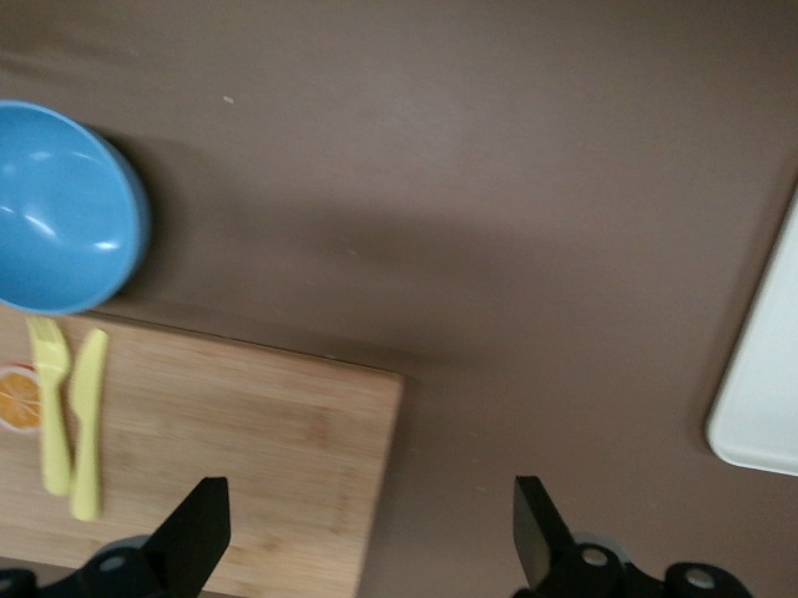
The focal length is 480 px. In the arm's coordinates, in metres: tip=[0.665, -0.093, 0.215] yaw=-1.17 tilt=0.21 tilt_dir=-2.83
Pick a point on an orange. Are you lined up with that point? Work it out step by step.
Orange: pixel (18, 379)
Spot straight below the gripper: (394, 303)
Offset right in the image: about -0.295 m
Offset up in the image: about -0.053 m
Image right, in the arm's axes = (cos(yaw), sin(yaw)) = (cos(-1.17), sin(-1.17)) = (0.390, -0.921)
Image up, in the arm's axes = (-sin(yaw), cos(yaw)) = (0.921, 0.390)
Move = offset right * image right + offset up * image up = -0.295 * (0.390, -0.921) + (-0.053) * (0.921, 0.390) = (-0.164, 0.251) m
New position = tip + move = (0.665, -0.093) + (-0.164, 0.251) = (0.501, 0.158) m
Distance to move = sqrt((-0.164)^2 + 0.251^2) = 0.300 m
Lined up (within 0.02 m)? 0.300 >= 0.02, so no
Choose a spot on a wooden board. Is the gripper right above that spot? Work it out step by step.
Wooden board: pixel (294, 426)
Spot straight below the gripper: (394, 303)
Offset right in the image: about -0.081 m
Offset up in the image: about -0.097 m
Image right, in the arm's axes = (cos(yaw), sin(yaw)) = (cos(-1.17), sin(-1.17)) = (0.390, -0.921)
Image up, in the arm's axes = (-sin(yaw), cos(yaw)) = (0.921, 0.390)
Move = offset right * image right + offset up * image up = -0.081 * (0.390, -0.921) + (-0.097) * (0.921, 0.390) = (-0.121, 0.037) m
New position = tip + move = (0.665, -0.093) + (-0.121, 0.037) = (0.544, -0.056) m
Distance to move = sqrt((-0.121)^2 + 0.037^2) = 0.127 m
Lined up (within 0.02 m)? 0.127 >= 0.02, so no
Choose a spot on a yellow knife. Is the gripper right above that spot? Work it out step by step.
Yellow knife: pixel (87, 376)
Spot straight below the gripper: (394, 303)
Offset right in the image: about -0.239 m
Offset up in the image: about -0.051 m
Image right, in the arm's axes = (cos(yaw), sin(yaw)) = (cos(-1.17), sin(-1.17)) = (0.390, -0.921)
Image up, in the arm's axes = (-sin(yaw), cos(yaw)) = (0.921, 0.390)
Move = offset right * image right + offset up * image up = -0.239 * (0.390, -0.921) + (-0.051) * (0.921, 0.390) = (-0.140, 0.200) m
New position = tip + move = (0.665, -0.093) + (-0.140, 0.200) = (0.525, 0.107) m
Distance to move = sqrt((-0.140)^2 + 0.200^2) = 0.244 m
Lined up (within 0.02 m)? 0.244 >= 0.02, so no
